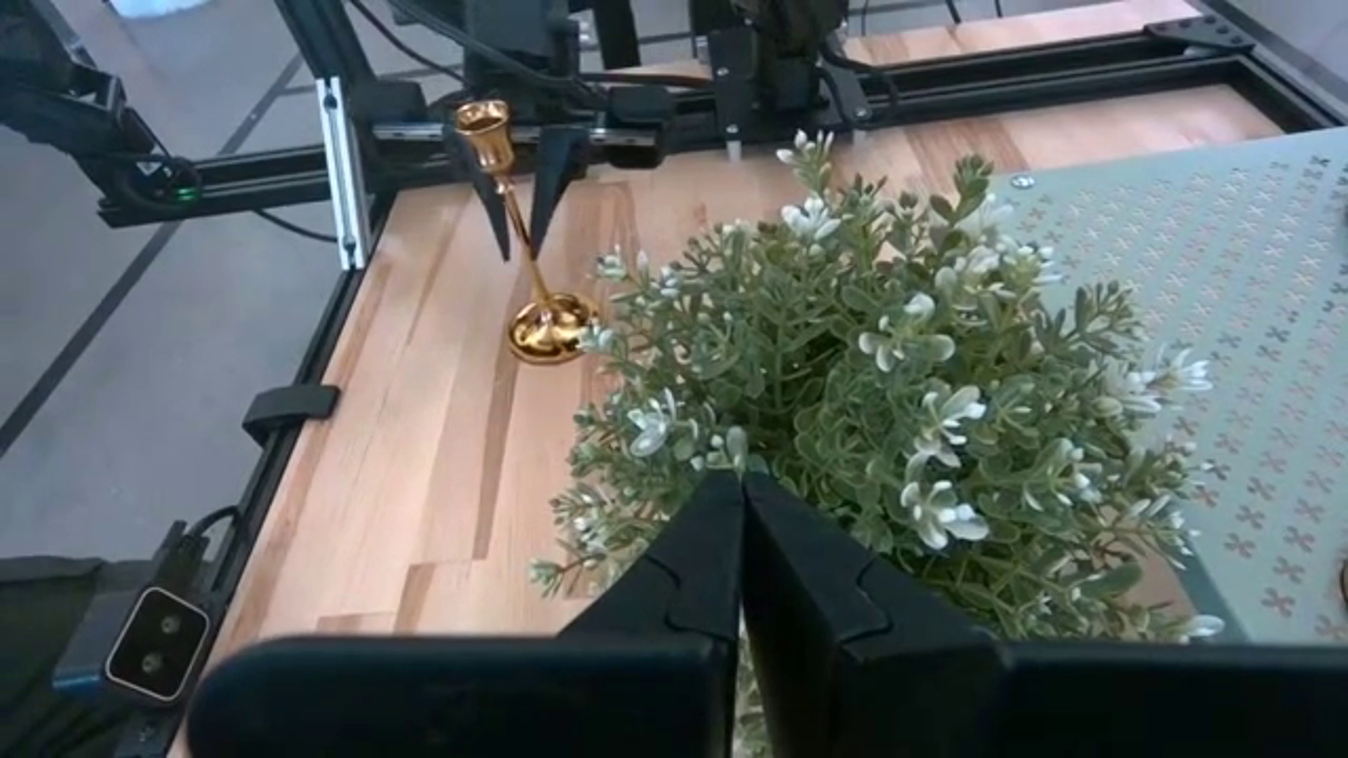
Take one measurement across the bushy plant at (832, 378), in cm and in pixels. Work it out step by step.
Actual size ≈ 14.6 cm
Endpoints: (603, 355), (1161, 412)
Size in pixels = √((1161 - 603)² + (412 - 355)²) = 561 px
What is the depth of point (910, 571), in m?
0.17
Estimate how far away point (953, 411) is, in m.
0.14
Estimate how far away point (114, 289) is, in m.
2.10
